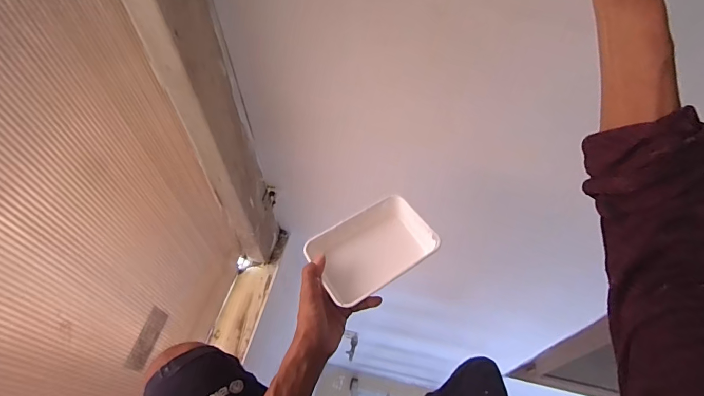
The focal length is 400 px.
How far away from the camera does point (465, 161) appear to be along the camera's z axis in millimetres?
1836

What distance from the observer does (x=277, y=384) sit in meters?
0.48

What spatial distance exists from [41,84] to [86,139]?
0.259 ft

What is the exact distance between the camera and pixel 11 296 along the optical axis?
16.75 inches

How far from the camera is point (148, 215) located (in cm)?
59.3

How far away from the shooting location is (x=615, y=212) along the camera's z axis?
313mm

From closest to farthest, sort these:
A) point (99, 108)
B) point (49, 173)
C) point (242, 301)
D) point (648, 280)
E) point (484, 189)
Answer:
point (648, 280) < point (49, 173) < point (99, 108) < point (242, 301) < point (484, 189)

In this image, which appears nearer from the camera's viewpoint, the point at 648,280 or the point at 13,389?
the point at 648,280

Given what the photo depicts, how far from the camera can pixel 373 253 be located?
0.56m

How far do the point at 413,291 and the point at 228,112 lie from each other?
5.291 ft

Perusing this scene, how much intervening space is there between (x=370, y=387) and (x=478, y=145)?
1.44 metres

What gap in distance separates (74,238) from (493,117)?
1575 millimetres

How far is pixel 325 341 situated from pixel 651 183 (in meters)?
0.40

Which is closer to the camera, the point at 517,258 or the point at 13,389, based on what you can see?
the point at 13,389

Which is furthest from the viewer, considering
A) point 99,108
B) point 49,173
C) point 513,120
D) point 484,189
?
point 484,189

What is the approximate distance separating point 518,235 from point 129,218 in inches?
63.47

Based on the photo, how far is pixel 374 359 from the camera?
2.17 m

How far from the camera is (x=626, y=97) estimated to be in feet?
0.98

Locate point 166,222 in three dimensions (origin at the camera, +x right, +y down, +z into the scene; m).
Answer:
(-0.293, 0.039, 0.642)

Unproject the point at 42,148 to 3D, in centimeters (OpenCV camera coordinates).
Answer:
(-31.6, -5.1, 41.9)

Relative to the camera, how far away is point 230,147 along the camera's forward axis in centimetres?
69.1

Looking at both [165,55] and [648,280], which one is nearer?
[648,280]

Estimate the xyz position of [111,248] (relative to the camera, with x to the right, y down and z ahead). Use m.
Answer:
(-0.318, 0.067, 0.540)
